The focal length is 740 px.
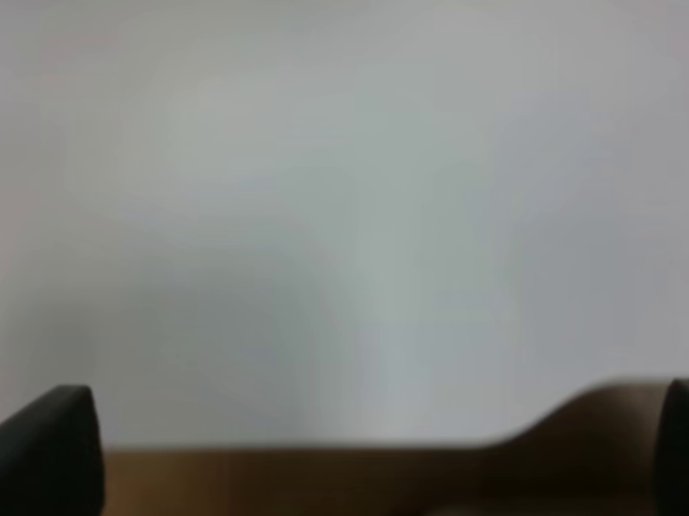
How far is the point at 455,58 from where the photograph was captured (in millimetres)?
297

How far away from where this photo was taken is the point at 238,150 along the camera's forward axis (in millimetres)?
294

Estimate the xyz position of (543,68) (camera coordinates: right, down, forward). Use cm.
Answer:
(8.0, -7.6, 29.7)

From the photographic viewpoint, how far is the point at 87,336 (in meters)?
0.29

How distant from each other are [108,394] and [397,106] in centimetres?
15.8

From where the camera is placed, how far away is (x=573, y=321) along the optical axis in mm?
289

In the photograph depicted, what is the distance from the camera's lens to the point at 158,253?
291 millimetres

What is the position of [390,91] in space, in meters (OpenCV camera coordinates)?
(0.018, -0.066, 0.296)

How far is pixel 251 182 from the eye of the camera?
29.3 centimetres

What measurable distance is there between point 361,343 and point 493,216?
0.07 meters

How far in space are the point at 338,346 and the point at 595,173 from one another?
0.12 m

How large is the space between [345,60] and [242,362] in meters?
0.13

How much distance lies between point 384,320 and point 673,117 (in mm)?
141

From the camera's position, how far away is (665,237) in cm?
29.1

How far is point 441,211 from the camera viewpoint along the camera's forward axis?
29.2cm

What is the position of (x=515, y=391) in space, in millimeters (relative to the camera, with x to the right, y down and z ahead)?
(66, 52, 288)

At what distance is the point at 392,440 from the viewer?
286mm

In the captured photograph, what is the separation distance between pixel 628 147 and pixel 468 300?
88 mm
